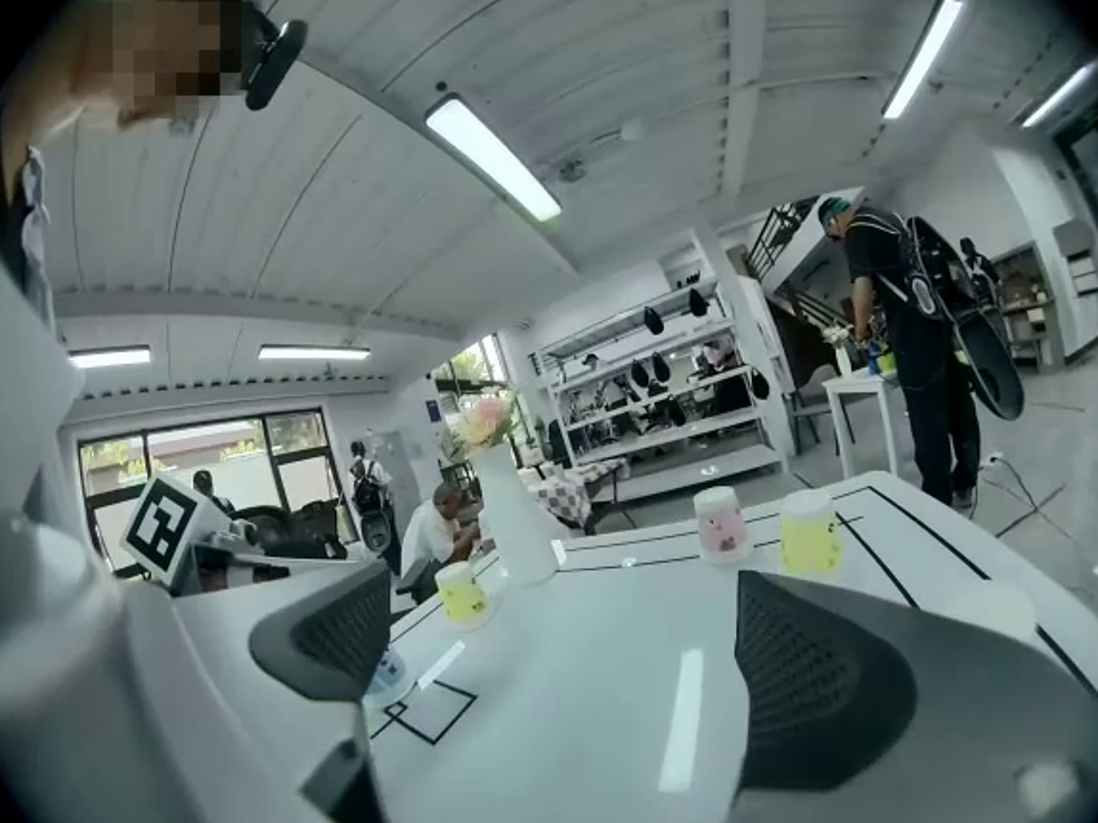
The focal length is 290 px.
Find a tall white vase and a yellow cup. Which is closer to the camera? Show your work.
Tall white vase: pixel (525, 544), depth ≈ 45.0 cm
Yellow cup: pixel (465, 601), depth ≈ 36.2 cm
Depths: 36.2 < 45.0
Closer: yellow cup
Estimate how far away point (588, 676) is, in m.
0.223
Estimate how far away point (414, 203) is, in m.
1.628
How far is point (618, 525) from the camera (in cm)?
255.6
